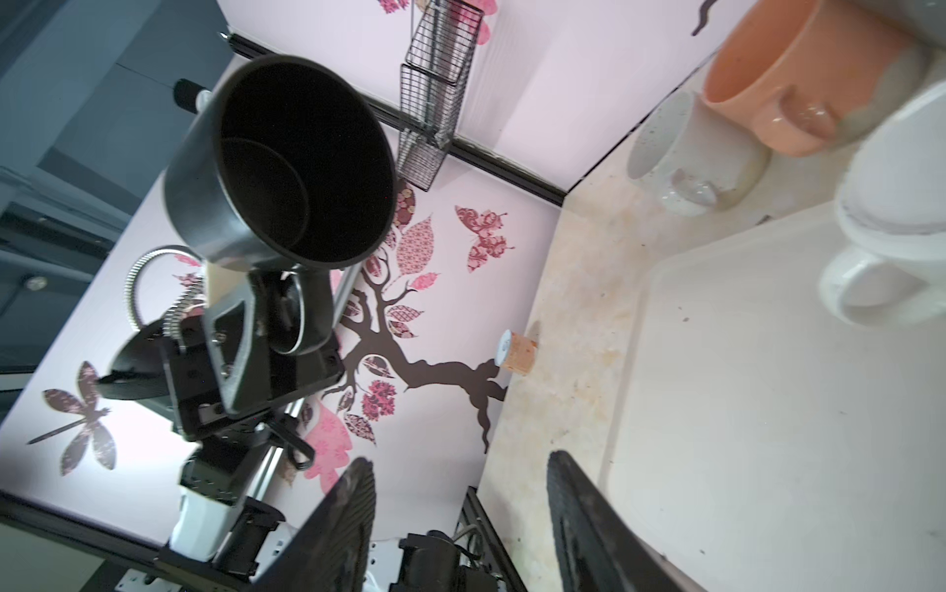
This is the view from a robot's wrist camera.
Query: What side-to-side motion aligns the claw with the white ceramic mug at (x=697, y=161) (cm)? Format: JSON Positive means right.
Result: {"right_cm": 22}
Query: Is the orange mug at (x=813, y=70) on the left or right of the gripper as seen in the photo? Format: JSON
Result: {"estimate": "right"}
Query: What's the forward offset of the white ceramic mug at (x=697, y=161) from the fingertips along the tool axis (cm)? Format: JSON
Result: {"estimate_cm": 25}
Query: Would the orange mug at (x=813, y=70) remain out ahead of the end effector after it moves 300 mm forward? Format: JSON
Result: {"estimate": false}
